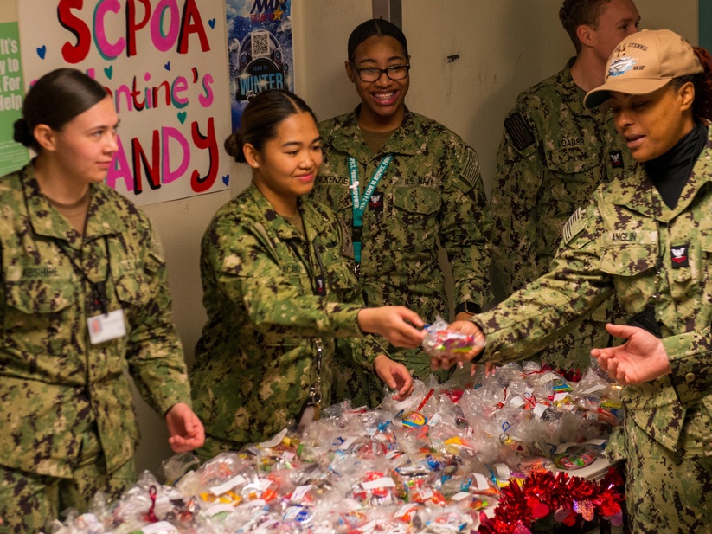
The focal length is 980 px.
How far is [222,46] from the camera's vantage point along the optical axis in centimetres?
404

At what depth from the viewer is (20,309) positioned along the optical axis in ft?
8.18

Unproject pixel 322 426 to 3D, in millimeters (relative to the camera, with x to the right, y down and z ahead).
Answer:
(-106, 500, 3071)

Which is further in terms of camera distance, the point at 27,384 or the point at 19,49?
the point at 19,49

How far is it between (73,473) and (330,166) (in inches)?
67.5

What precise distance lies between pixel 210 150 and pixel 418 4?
1.32 meters

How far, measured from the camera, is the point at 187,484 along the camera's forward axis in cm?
275

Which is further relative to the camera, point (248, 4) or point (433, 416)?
point (248, 4)

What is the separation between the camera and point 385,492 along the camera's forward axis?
2729mm

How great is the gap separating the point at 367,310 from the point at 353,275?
527 mm

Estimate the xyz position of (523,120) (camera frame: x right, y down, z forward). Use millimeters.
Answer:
(772, -672, 4493)

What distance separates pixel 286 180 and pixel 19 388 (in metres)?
1.06

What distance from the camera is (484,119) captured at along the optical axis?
5169mm

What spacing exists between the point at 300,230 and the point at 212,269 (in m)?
0.32

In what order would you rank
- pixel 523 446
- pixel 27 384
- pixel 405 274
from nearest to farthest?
1. pixel 27 384
2. pixel 523 446
3. pixel 405 274

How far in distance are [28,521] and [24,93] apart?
1.52 m

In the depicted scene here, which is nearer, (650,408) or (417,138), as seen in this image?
(650,408)

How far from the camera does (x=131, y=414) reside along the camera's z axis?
280 cm

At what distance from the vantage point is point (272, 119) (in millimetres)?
3151

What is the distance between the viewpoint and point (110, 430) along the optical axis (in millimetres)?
2702

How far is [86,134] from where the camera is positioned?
260 centimetres

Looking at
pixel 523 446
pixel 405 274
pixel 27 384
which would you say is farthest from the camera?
pixel 405 274

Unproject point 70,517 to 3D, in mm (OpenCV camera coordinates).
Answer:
(-738, 647, 2532)
